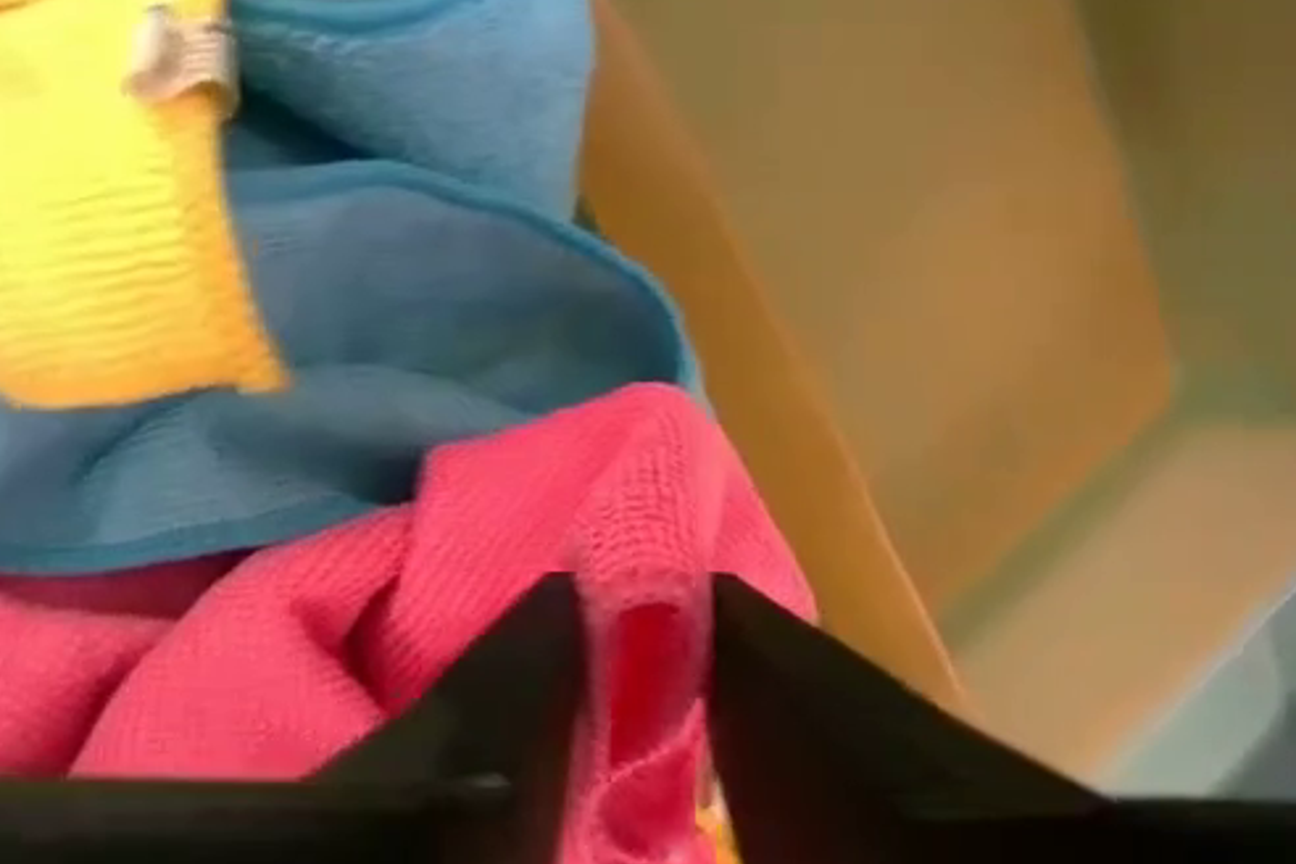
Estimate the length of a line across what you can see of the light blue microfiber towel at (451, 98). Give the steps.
Actual span ≈ 5.3 cm
Edge pixels: (277, 98), (586, 98)
Apparent span = 586 − 277 = 309 px
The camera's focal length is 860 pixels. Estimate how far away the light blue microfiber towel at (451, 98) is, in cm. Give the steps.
Depth = focal length × actual span / apparent span = 860 × 5.3 / 309 = 14.8 cm
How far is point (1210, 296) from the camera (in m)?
0.285
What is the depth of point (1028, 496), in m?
0.304
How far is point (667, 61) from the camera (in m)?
0.214
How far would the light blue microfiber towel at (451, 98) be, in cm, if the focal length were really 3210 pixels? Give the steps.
Depth = focal length × actual span / apparent span = 3210 × 5.3 / 309 = 55.1 cm
